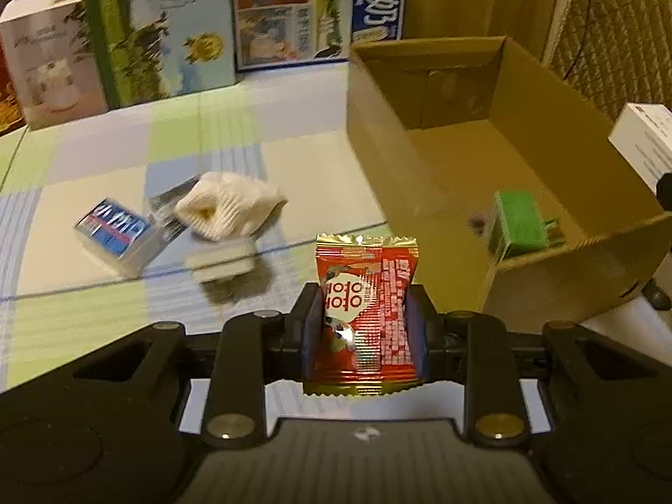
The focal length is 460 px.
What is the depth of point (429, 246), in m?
0.37
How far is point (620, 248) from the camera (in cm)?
31.1
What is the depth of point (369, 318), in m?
0.15
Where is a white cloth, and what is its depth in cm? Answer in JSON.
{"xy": [225, 204], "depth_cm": 41.2}
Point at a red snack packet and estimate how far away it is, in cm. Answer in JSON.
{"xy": [366, 274], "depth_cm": 16.2}
